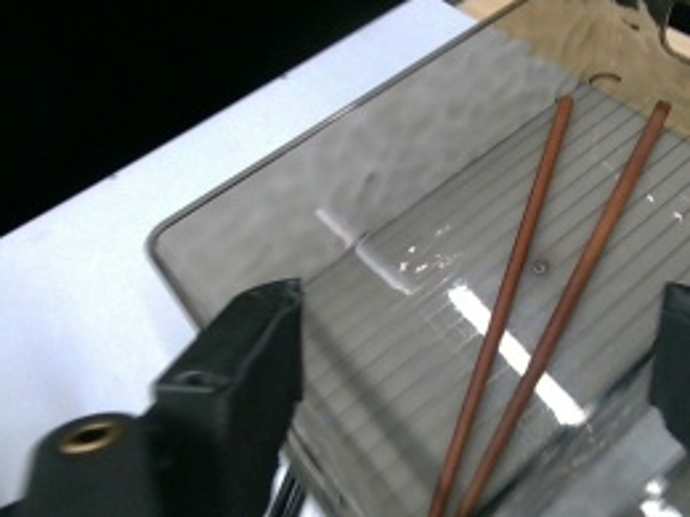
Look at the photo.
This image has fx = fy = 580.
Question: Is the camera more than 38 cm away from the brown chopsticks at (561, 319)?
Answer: No.

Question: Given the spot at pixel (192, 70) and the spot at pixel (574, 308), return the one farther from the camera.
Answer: The spot at pixel (192, 70).

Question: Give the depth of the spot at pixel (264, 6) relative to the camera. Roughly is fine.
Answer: 47 cm.

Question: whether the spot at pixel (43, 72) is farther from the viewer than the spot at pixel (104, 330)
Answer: Yes.

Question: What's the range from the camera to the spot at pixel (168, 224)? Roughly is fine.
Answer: 23 cm.

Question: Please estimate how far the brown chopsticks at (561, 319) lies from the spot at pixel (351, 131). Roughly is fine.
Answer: 12 cm.

